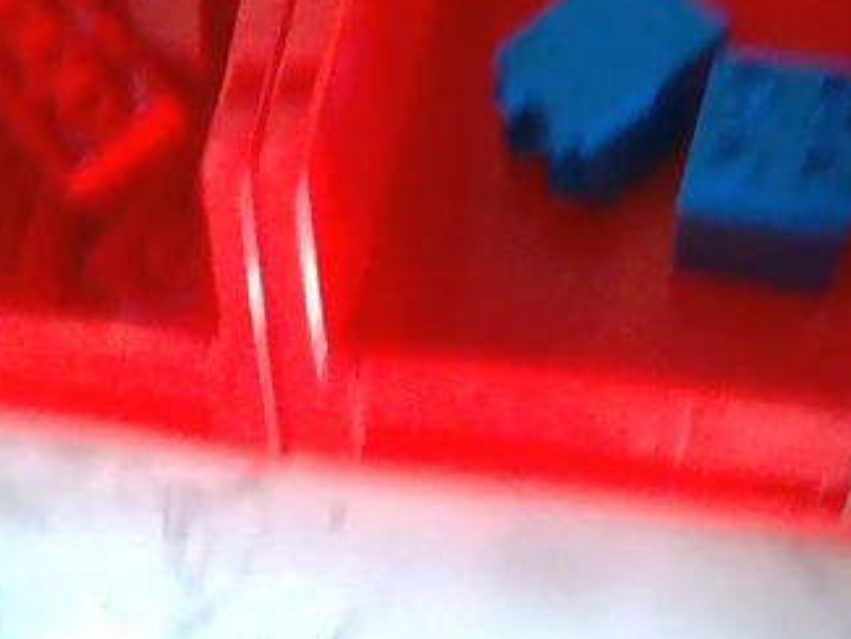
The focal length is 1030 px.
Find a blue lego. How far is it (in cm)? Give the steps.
Pixel: (600, 79)
Edge pixels: (519, 155), (705, 2)
Apparent size = sqrt((705 - 519)**2 + (155 - 2)**2) = 241 px
Real size ~ 5.1 cm
Distance = focal length * real size / apparent size = 1030 * 5.1 / 241 = 21.8 cm
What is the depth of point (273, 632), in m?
0.231
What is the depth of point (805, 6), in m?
0.241
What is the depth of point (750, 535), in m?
0.213
